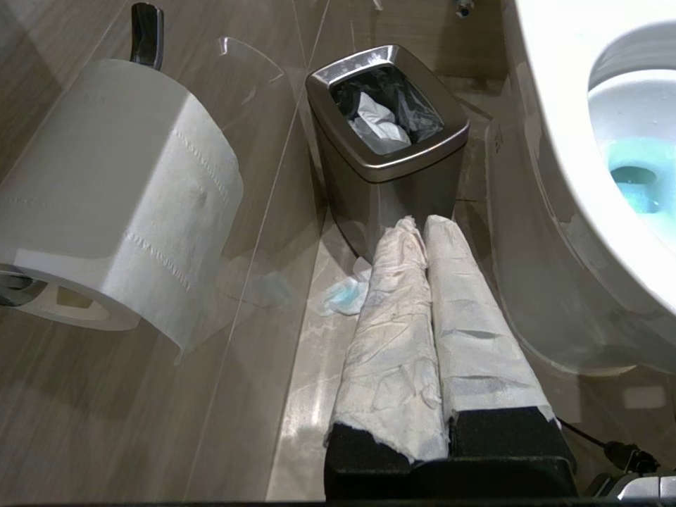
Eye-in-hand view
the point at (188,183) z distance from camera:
0.22 metres
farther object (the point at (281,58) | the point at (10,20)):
the point at (281,58)
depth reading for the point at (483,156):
0.96 metres
